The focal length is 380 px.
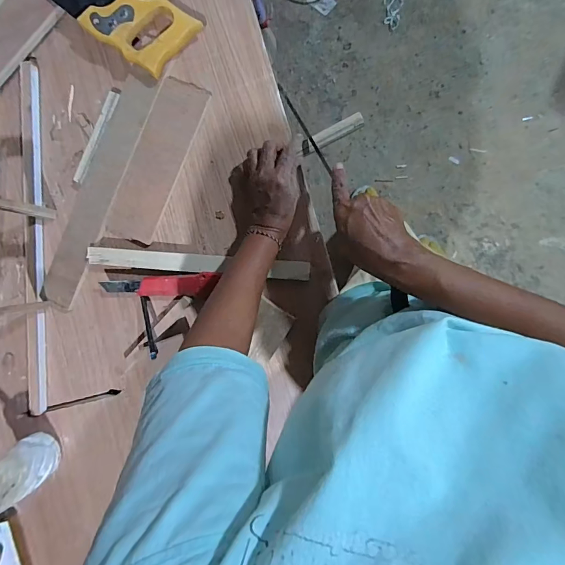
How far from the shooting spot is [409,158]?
1.16 m

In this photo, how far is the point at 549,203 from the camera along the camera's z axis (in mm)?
1120

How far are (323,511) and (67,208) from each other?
525 mm

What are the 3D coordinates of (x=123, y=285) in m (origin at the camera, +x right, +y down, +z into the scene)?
(-0.222, 0.000, 0.522)

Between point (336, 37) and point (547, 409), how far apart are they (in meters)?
1.24

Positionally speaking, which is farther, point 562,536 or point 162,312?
point 162,312

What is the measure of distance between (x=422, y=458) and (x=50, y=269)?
531 millimetres

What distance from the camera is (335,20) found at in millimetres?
1117

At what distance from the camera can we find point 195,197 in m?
0.51

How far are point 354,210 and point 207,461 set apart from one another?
0.819ft

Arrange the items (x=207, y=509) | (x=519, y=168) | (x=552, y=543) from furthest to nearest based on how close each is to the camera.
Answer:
(x=519, y=168), (x=207, y=509), (x=552, y=543)

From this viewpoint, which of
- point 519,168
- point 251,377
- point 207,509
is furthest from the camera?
point 519,168

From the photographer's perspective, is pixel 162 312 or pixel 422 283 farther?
pixel 162 312

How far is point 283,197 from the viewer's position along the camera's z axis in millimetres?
444

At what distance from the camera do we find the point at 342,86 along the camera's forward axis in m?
1.14

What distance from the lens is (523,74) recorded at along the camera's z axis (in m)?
1.07

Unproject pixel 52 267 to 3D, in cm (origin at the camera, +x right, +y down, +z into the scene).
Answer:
(-33.1, -2.5, 53.2)

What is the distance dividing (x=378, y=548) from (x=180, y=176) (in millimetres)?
451

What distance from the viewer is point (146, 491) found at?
228mm

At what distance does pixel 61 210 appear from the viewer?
0.53m

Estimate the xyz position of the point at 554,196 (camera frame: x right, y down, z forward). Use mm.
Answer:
(803, -263, 1116)

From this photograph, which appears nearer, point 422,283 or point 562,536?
point 562,536

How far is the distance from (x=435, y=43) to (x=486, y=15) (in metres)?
0.16
